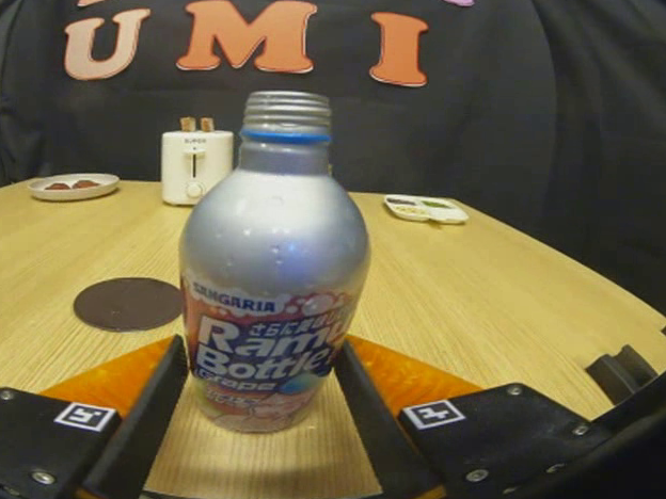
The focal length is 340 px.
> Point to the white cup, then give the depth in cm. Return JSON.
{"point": null, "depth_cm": null}
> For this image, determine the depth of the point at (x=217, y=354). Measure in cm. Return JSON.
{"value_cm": 11.8}
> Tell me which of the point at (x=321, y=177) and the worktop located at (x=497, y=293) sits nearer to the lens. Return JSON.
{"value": "point at (x=321, y=177)"}
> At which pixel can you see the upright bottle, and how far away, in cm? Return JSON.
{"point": [271, 272], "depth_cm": 9.9}
